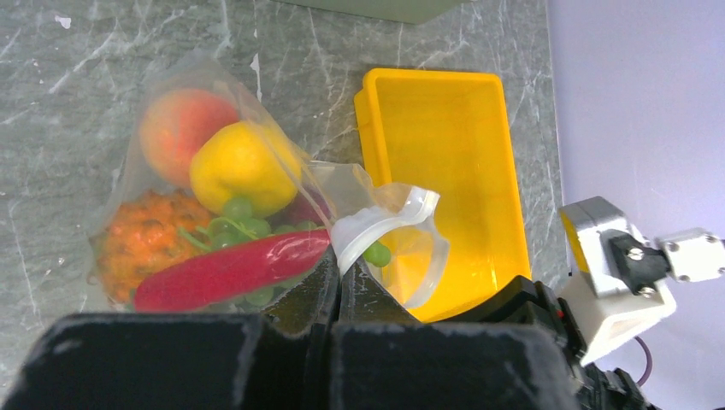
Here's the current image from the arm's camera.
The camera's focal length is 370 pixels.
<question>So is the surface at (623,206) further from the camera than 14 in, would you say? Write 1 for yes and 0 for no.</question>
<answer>1</answer>
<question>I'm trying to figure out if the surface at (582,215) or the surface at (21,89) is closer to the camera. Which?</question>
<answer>The surface at (582,215).</answer>
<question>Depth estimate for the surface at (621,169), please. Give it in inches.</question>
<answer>27.3 in.</answer>
